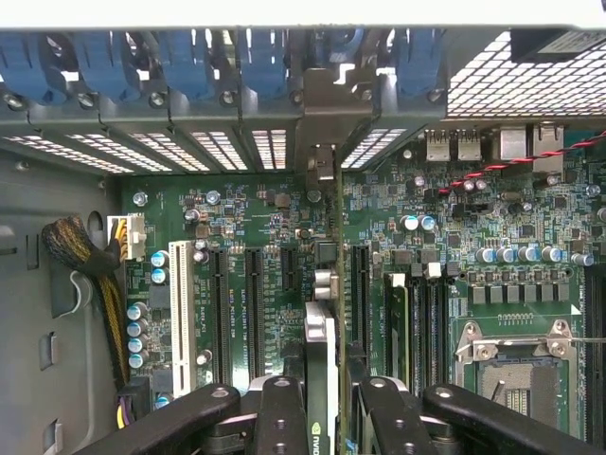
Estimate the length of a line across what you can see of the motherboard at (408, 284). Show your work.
True size ~ 27.4 cm
Opposite edges: (126, 270), (584, 293)
Size in pixels = sqrt((584 - 126)**2 + (293 - 270)**2) = 459 px
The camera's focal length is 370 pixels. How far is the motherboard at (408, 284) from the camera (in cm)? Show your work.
Distance = focal length * true size / size in pixels = 370 * 27.4 / 459 = 22.1 cm
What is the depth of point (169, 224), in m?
0.213
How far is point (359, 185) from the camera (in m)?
0.219
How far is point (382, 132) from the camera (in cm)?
12.8
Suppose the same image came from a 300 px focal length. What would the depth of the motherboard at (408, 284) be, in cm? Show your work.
Distance = focal length * true size / size in pixels = 300 * 27.4 / 459 = 17.9 cm
